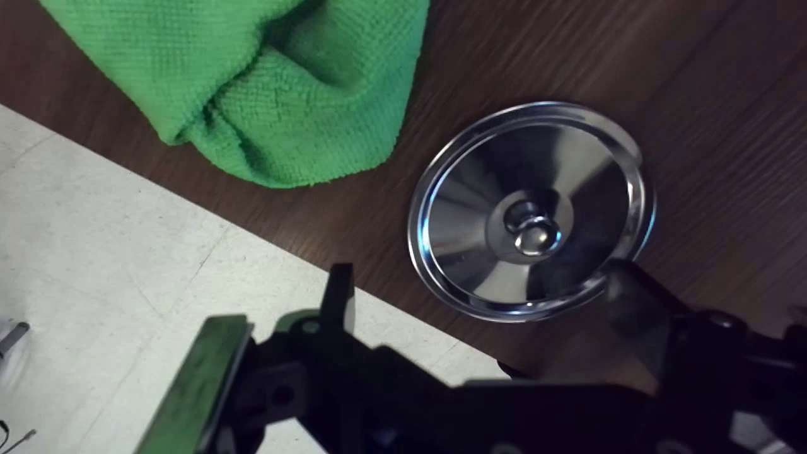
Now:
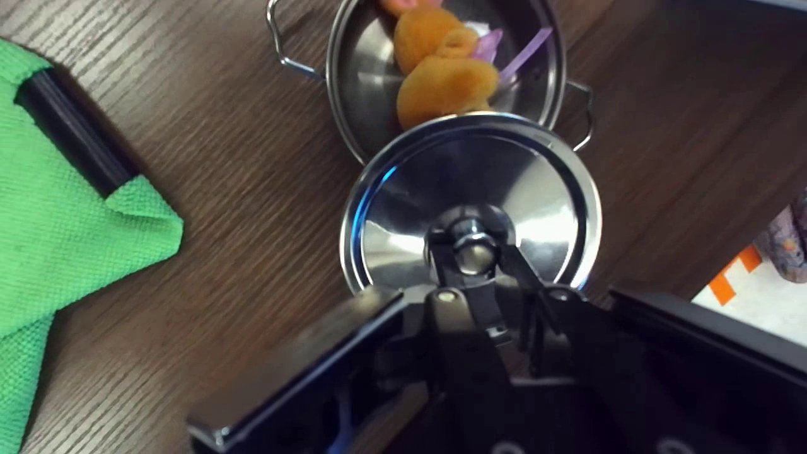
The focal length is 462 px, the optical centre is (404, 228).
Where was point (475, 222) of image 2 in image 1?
moved
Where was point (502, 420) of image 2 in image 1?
on the gripper
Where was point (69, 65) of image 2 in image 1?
out of view
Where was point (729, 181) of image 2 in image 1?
out of view
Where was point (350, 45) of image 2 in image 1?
out of view
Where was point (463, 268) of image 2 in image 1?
moved
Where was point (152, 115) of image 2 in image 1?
out of view
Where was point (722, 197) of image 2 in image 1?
out of view
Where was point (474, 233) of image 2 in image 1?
moved
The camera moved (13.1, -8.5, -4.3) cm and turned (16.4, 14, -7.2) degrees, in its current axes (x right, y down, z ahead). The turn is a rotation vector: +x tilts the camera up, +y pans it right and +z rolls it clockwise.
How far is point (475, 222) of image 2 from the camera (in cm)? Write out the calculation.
Same point in image 1: it moved, so can't triangulate
Depth by eye ~ 16.9 cm
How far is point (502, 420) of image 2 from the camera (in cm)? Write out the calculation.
Same point in image 1: it moves with the camera, so can't triangulate
Depth by eye ~ 7.8 cm
